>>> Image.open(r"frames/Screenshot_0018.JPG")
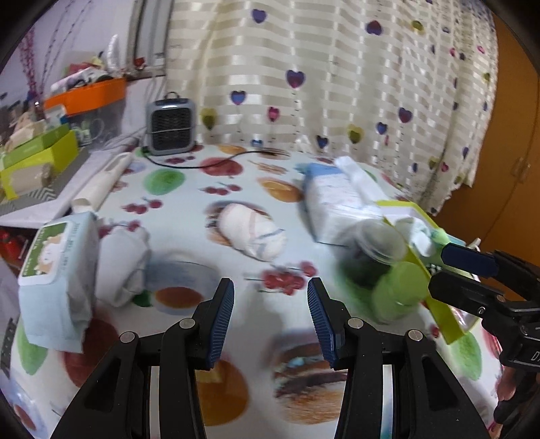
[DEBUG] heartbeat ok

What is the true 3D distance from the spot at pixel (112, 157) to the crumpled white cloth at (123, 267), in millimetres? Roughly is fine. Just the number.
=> 444
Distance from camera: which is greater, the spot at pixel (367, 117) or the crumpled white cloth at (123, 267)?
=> spot at pixel (367, 117)
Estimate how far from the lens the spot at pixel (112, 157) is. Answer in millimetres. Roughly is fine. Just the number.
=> 419
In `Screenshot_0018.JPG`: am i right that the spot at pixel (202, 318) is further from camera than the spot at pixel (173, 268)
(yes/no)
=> no
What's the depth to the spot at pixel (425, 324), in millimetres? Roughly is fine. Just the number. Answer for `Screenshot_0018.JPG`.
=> 199
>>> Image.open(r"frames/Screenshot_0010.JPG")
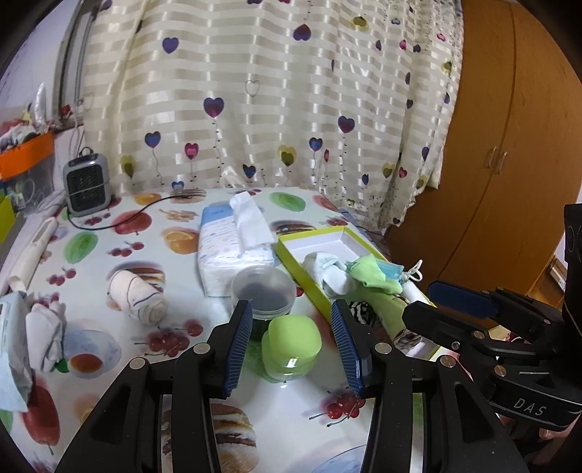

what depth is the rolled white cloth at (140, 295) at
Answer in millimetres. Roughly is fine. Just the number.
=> 202
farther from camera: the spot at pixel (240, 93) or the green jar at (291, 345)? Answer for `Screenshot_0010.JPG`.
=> spot at pixel (240, 93)
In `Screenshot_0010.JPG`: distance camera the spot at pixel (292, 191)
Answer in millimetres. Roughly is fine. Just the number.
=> 602
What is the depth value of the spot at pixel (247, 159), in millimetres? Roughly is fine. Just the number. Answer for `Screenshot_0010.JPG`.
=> 653
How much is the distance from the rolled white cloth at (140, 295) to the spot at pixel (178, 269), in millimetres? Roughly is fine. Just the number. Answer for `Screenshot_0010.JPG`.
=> 103
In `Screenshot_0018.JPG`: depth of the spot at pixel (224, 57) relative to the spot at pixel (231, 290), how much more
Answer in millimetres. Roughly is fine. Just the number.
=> 309
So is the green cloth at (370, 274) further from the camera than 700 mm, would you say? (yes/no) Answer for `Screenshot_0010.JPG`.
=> no
